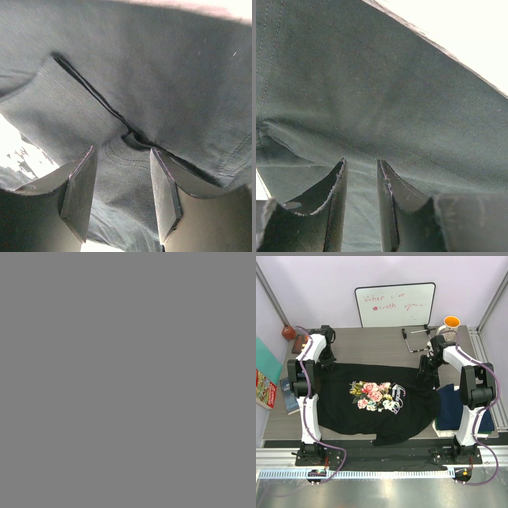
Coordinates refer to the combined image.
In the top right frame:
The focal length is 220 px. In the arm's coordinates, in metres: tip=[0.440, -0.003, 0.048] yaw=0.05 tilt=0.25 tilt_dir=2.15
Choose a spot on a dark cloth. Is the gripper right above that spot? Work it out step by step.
Dark cloth: pixel (374, 94)
Going straight down, the gripper lands at: (368, 136)
Gap right in the picture ≈ 0.003 m
Gap up in the picture ≈ 0.036 m
Picture right, in the arm's axes = (cos(yaw), sin(yaw)) = (cos(0.05), sin(0.05)) = (0.999, 0.050)
Picture up, in the arm's axes = (-sin(yaw), cos(yaw)) = (-0.050, 0.999)
Move = gap right × picture right + gap up × picture up = 0.003 × (0.999, 0.050) + 0.036 × (-0.050, 0.999) = (0.001, 0.036) m
Goal = tip + move = (0.440, -0.003) + (0.001, 0.036) = (0.441, 0.033) m
Length of the move = √(0.001² + 0.036²) = 0.036 m
Lined up (within 0.02 m)? 0.036 ≥ 0.02, so no
